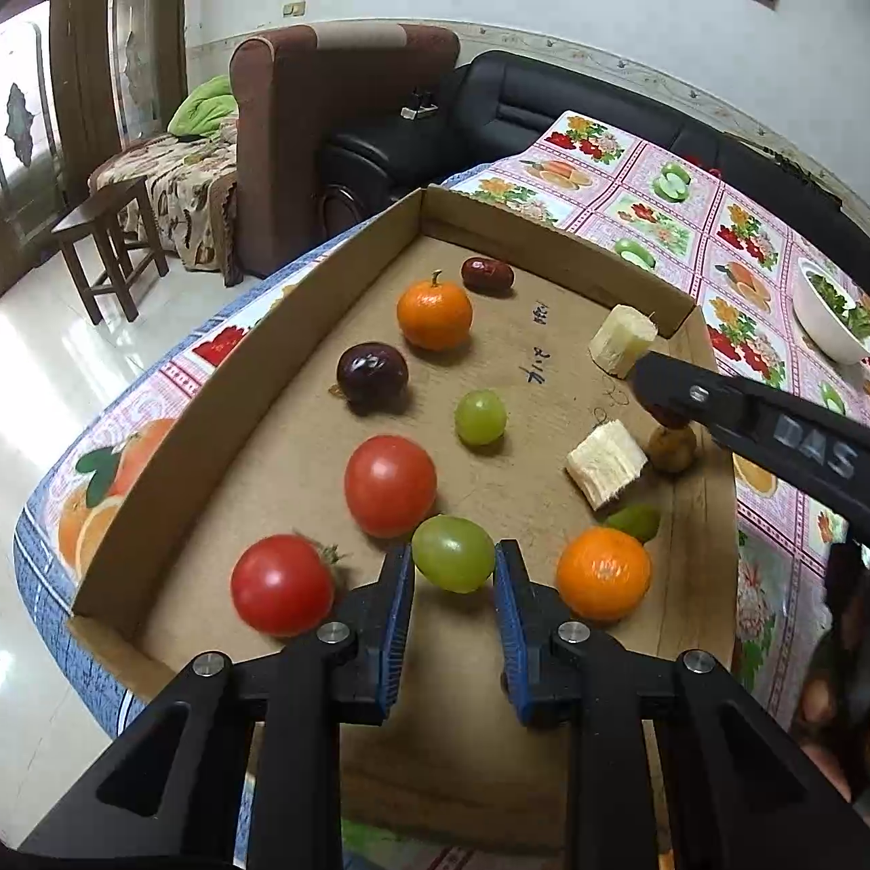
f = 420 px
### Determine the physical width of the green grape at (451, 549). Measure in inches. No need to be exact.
1 in.

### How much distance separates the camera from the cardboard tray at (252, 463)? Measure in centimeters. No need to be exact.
16 cm.

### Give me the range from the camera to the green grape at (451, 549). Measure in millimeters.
115 mm.

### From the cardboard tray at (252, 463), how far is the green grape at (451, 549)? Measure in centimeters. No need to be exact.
9 cm.

